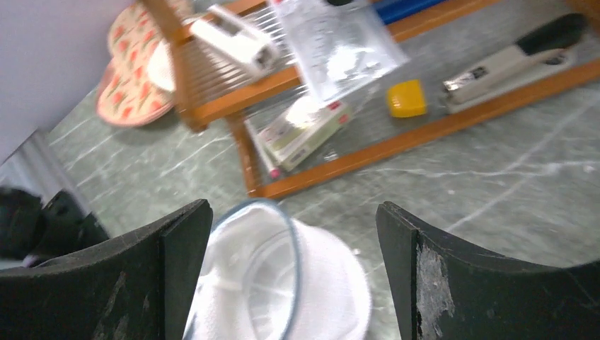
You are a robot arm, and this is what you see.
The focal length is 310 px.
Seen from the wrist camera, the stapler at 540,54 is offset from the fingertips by twenty-six centimetres to the right.
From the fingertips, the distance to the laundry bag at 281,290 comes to twenty-five centimetres.
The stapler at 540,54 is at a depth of thirty-three centimetres.
